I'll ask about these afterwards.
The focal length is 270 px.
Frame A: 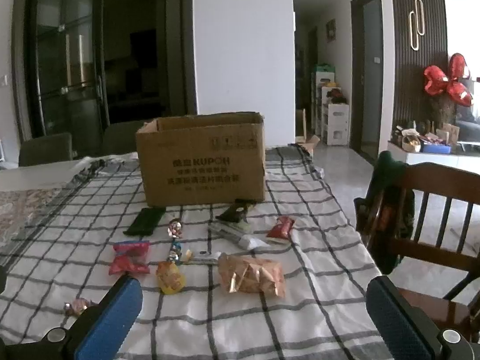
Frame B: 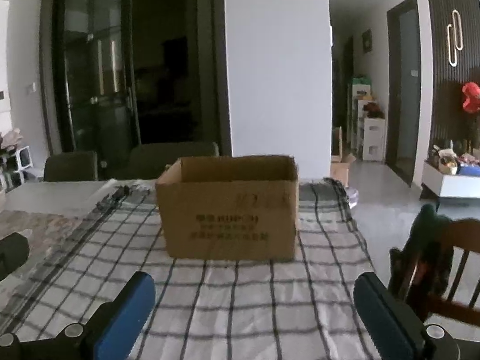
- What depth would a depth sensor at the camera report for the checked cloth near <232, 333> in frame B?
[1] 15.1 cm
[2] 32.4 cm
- 2
